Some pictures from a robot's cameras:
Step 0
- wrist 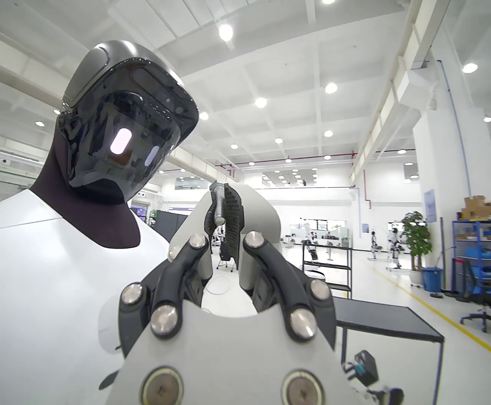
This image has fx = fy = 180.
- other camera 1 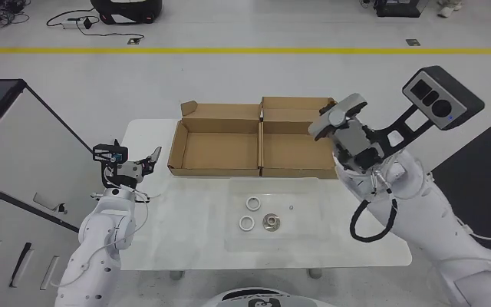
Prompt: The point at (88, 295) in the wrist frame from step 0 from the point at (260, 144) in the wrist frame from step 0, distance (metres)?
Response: 6.37

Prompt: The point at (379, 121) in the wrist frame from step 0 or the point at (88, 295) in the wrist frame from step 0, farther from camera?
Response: point at (379, 121) in the wrist frame from step 0

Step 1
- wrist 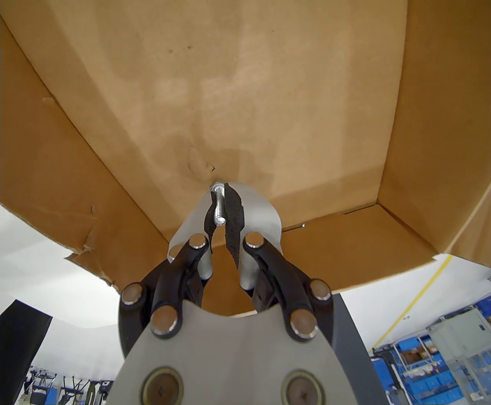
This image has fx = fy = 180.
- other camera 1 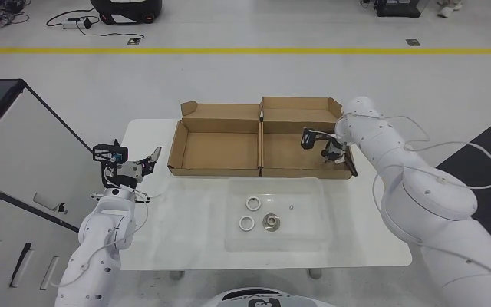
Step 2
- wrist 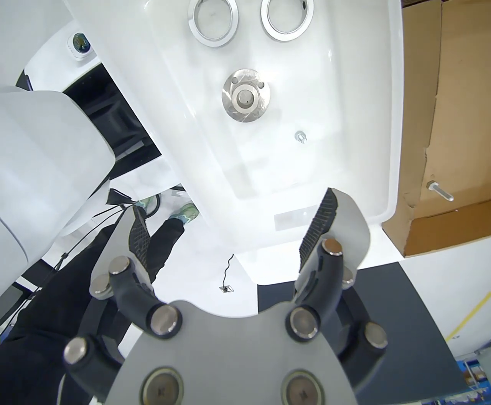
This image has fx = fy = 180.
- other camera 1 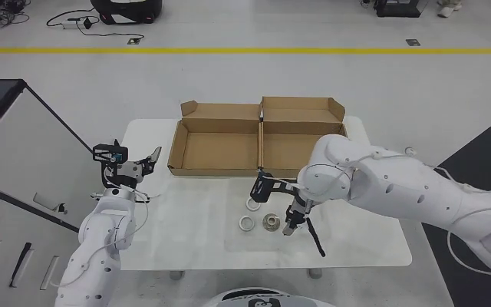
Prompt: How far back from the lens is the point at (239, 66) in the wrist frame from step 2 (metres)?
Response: 0.20

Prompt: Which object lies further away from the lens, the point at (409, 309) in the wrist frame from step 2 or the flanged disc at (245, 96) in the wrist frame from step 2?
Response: point at (409, 309) in the wrist frame from step 2

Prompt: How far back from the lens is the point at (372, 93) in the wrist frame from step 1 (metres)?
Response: 0.11

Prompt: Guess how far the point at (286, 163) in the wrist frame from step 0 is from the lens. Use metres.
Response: 7.03

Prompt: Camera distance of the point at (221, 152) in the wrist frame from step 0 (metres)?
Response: 6.78

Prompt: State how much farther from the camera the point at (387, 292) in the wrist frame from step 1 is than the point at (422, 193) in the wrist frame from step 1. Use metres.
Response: 2.06

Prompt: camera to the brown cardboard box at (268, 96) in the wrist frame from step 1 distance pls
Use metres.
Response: 0.11

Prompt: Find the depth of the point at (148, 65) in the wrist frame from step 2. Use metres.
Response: 0.20

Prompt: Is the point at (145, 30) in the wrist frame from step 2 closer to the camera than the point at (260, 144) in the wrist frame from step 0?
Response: Yes.

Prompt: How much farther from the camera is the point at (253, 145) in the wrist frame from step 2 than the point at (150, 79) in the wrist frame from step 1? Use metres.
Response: 0.15

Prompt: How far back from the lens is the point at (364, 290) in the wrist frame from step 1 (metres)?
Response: 2.11

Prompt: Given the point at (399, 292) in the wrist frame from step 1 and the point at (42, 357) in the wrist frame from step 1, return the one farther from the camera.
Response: point at (42, 357) in the wrist frame from step 1

